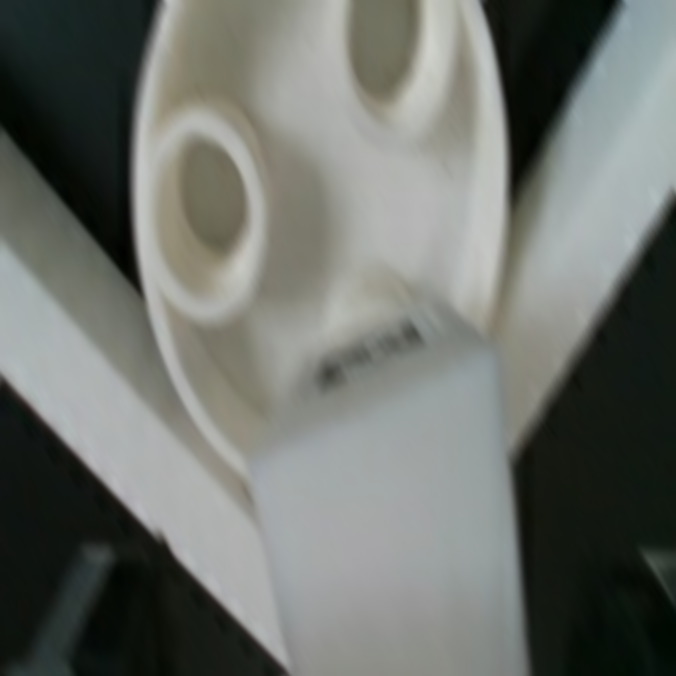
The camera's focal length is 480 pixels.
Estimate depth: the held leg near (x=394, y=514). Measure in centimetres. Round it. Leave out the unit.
7
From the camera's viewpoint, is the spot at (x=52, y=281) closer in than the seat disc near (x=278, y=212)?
Yes.
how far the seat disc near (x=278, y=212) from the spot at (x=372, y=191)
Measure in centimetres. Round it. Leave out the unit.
3
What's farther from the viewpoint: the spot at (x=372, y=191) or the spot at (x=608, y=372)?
spot at (x=608, y=372)
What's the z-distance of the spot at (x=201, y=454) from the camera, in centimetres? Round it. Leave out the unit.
15
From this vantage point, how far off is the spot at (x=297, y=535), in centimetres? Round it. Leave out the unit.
7
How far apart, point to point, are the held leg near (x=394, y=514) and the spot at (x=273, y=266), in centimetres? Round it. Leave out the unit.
10
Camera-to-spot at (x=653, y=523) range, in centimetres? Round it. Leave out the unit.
20
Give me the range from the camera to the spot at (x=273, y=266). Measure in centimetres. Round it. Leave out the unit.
16
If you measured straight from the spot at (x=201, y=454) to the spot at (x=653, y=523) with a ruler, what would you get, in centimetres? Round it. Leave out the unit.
19
